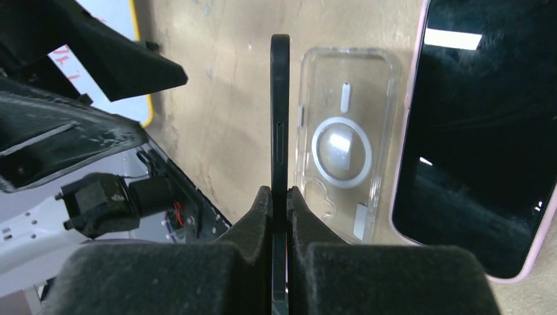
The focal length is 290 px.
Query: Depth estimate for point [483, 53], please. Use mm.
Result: 133
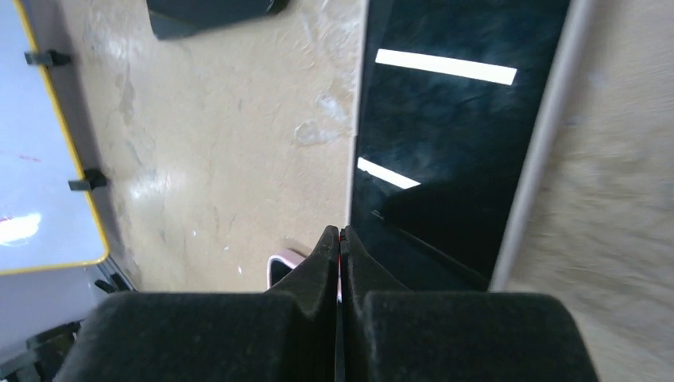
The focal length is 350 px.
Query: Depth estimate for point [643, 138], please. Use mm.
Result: 100
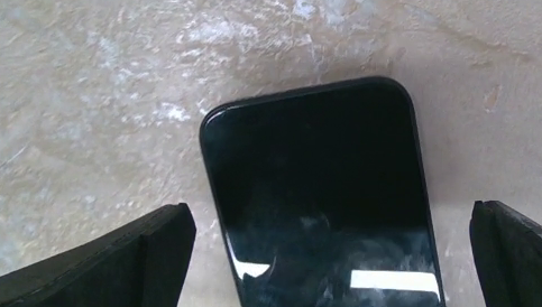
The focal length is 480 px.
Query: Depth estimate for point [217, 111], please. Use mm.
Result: 166
